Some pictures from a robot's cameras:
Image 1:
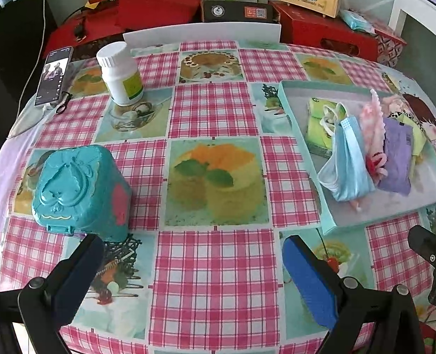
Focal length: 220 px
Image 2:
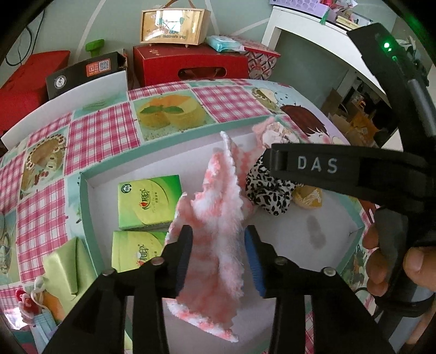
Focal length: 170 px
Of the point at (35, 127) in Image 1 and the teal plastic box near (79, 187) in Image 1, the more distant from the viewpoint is the point at (35, 127) in Image 1.
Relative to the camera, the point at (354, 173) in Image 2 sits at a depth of 4.8 centimetres.
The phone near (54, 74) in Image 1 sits 34.4 centimetres from the camera.
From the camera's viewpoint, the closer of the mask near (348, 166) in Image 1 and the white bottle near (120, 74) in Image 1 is the mask.
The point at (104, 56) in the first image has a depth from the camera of 23.8 centimetres.
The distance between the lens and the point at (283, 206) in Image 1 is 23.3 centimetres.
